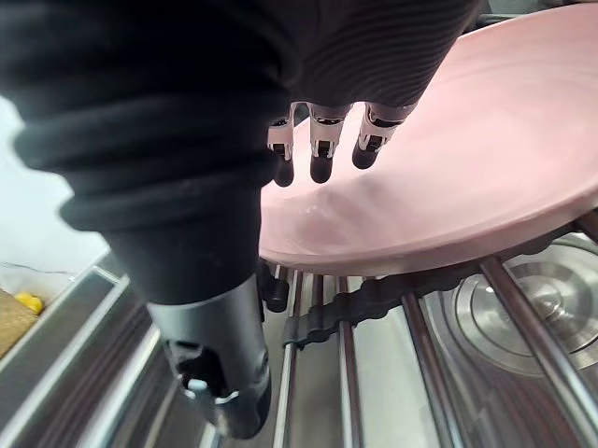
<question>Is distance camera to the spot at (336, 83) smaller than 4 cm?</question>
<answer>no</answer>
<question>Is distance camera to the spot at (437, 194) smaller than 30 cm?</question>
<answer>yes</answer>
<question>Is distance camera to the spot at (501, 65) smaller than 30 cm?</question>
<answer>yes</answer>
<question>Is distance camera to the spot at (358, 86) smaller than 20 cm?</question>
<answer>yes</answer>
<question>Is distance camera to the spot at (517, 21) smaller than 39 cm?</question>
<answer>yes</answer>
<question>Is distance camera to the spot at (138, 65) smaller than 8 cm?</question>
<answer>yes</answer>
